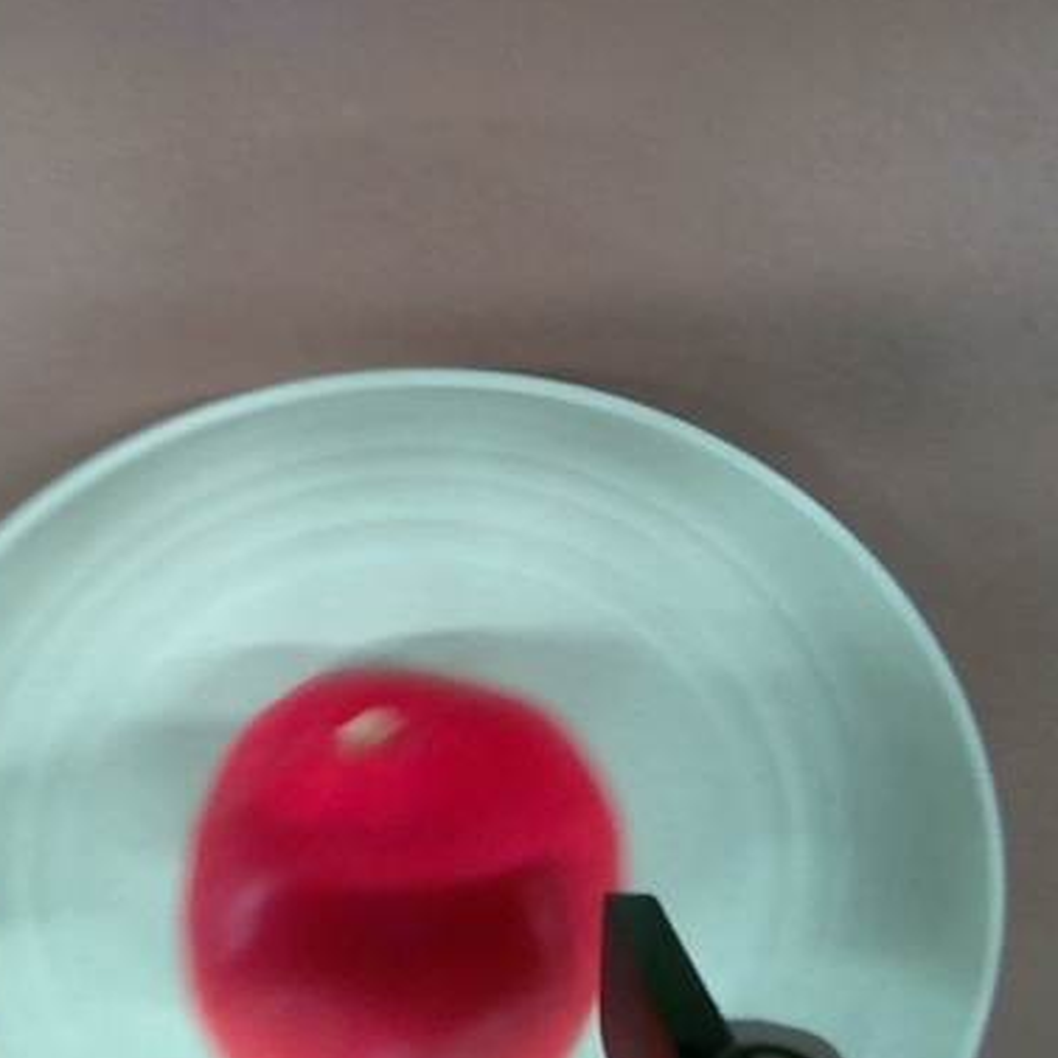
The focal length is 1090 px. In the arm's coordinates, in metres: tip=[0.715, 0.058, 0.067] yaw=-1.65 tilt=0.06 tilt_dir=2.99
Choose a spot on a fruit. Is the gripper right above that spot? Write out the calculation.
Fruit: pixel (405, 854)
Where the gripper would land: (310, 826)
Gap right in the picture ~ 0.017 m
Gap up in the picture ~ -0.004 m
Picture right, in the arm's axes = (cos(yaw), sin(yaw)) = (cos(-1.65), sin(-1.65)) = (-0.079, -0.997)
Picture up, in the arm's axes = (-sin(yaw), cos(yaw)) = (0.997, -0.079)
Move = gap right * picture right + gap up * picture up = 0.017 * (-0.079, -0.997) + (-0.004) * (0.997, -0.079) = (-0.005, -0.017) m
New position = tip + move = (0.715, 0.058) + (-0.005, -0.017) = (0.710, 0.041) m
Distance to move = sqrt((-0.005)**2 + (-0.017)**2) = 0.018 m
Lined up (within 0.02 m)? 0.018 < 0.02, so yes
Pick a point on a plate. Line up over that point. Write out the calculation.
Plate: pixel (548, 540)
Where the gripper would land: (310, 826)
Gap right in the picture ~ 0.046 m
Gap up in the picture ~ 0.047 m
Picture right, in the arm's axes = (cos(yaw), sin(yaw)) = (cos(-1.65), sin(-1.65)) = (-0.079, -0.997)
Picture up, in the arm's axes = (-sin(yaw), cos(yaw)) = (0.997, -0.079)
Move = gap right * picture right + gap up * picture up = 0.046 * (-0.079, -0.997) + 0.047 * (0.997, -0.079) = (0.043, -0.050) m
New position = tip + move = (0.715, 0.058) + (0.043, -0.050) = (0.758, 0.008) m
Distance to move = sqrt(0.043**2 + (-0.050)**2) = 0.066 m
Lined up before the move (within 0.02 m)? 0.066 >= 0.02, so no
